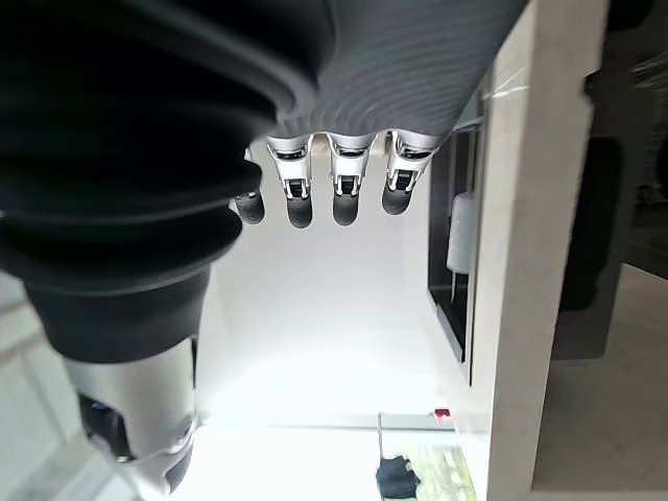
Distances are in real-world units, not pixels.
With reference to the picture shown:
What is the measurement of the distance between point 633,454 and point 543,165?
1.338ft

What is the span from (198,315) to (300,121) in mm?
59

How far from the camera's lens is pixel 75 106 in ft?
0.145

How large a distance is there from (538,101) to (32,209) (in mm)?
343

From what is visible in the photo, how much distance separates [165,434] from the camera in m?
0.078

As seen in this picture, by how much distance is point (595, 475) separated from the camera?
395 millimetres

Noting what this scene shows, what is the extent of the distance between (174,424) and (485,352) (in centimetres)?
38.3

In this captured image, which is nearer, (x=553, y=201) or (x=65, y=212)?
(x=65, y=212)

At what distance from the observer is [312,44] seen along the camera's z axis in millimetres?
62

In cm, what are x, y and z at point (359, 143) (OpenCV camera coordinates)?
(1.7, -5.0, 13.1)

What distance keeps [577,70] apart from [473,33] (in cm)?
28.2

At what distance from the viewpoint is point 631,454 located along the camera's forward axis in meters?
0.412

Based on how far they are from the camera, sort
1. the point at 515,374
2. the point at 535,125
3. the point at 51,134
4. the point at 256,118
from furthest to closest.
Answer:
1. the point at 515,374
2. the point at 535,125
3. the point at 256,118
4. the point at 51,134

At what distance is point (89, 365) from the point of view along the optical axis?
2.49 inches

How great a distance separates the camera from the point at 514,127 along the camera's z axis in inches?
11.58

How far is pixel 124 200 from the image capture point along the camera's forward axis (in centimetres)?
4.9

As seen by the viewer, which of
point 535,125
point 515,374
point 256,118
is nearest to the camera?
point 256,118

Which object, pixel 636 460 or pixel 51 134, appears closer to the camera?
pixel 51 134

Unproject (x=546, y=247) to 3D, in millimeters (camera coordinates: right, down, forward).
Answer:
(215, -19, 308)

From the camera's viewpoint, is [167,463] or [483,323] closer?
[167,463]

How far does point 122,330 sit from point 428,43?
8.2 cm

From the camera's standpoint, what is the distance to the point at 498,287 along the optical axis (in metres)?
0.340

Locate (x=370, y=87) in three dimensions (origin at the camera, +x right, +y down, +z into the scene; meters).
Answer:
(0.013, -0.045, 0.082)
